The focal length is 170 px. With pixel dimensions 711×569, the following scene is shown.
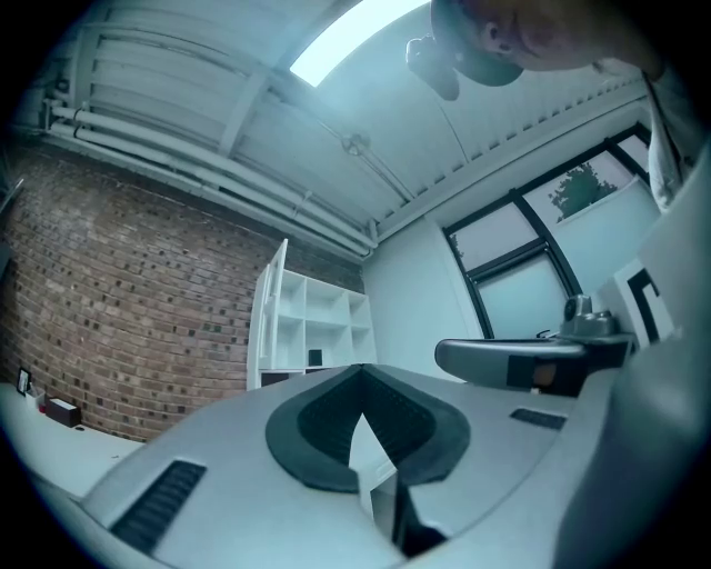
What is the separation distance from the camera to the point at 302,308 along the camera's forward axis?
1.111 meters

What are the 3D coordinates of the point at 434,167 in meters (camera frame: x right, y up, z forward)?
(0.793, 1.198, 1.438)

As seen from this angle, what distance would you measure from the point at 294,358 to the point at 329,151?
1706mm

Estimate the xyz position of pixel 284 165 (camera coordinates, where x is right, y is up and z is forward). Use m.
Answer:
(-0.680, 1.106, 1.304)

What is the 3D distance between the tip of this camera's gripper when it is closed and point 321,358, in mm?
1155

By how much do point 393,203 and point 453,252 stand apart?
888 mm

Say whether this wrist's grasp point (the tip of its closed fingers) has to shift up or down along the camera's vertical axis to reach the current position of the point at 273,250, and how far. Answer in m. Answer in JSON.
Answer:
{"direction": "up", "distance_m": 0.356}

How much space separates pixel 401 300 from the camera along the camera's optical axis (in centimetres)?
172.5

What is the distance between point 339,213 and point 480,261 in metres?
1.654

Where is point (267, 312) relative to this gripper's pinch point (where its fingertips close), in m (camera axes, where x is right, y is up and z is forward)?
(-0.483, -0.102, 0.701)

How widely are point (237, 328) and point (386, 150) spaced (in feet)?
6.224

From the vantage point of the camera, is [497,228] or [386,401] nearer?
[386,401]

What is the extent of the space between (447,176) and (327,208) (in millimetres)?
1393

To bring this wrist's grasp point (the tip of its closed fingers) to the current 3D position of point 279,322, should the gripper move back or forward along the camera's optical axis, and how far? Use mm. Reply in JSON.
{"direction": "forward", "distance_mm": 977}

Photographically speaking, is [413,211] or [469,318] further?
[413,211]

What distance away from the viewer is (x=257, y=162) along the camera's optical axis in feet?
4.005

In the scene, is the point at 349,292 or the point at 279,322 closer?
the point at 279,322

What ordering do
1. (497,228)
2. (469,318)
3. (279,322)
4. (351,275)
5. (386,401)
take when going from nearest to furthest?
1. (386,401)
2. (279,322)
3. (469,318)
4. (497,228)
5. (351,275)

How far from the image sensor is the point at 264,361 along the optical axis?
65.4 cm

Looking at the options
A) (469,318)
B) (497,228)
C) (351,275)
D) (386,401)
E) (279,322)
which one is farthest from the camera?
(351,275)

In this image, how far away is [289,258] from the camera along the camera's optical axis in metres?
1.529

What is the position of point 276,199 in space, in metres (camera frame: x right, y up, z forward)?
(-0.716, 0.736, 1.297)

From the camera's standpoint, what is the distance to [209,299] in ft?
2.987

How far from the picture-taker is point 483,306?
4.454 feet

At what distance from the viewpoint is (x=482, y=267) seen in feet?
4.658

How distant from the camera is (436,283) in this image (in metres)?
1.503

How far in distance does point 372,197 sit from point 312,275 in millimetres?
1084
